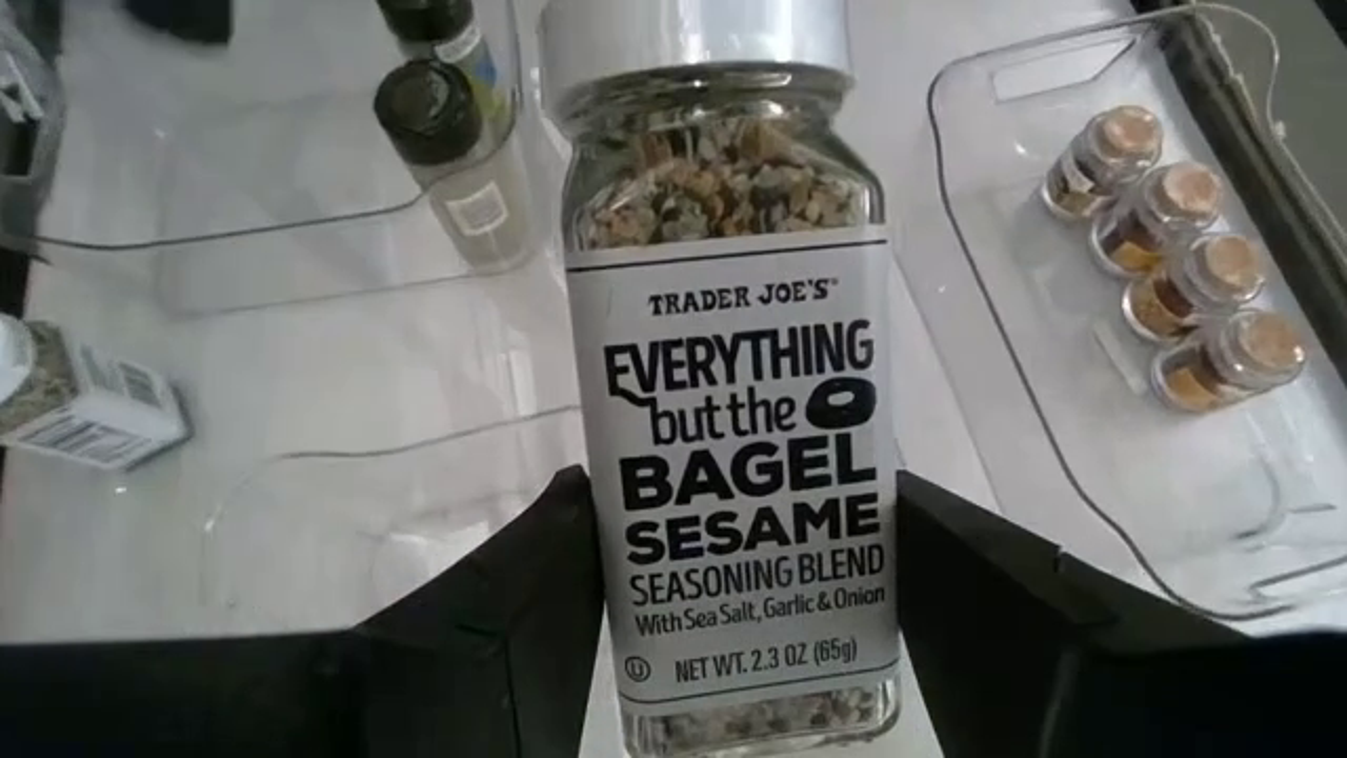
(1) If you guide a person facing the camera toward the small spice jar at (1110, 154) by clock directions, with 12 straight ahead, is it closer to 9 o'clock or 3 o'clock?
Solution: 9 o'clock.
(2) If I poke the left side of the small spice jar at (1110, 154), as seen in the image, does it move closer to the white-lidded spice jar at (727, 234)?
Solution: No.
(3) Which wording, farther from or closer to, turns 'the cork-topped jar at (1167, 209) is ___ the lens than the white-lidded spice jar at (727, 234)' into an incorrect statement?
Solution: Closer to.
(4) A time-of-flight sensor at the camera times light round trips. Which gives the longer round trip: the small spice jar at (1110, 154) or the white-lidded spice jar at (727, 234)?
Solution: The small spice jar.
